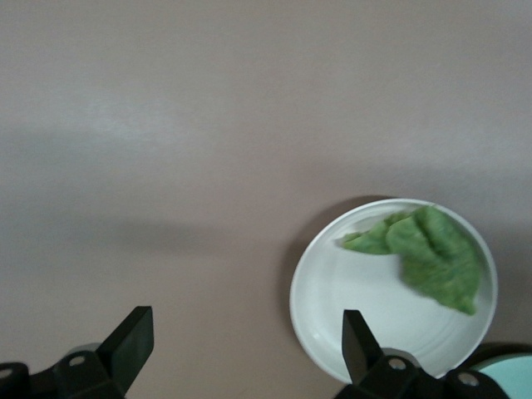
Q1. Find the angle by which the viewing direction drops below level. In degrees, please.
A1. around 82°

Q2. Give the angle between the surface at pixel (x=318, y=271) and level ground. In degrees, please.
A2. around 19°

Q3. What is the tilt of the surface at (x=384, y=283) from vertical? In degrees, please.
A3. around 89°

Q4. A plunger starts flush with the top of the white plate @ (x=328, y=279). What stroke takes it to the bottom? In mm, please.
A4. around 19 mm

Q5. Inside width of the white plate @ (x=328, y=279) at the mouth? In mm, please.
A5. around 192 mm

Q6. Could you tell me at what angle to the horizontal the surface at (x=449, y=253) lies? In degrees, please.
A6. around 15°

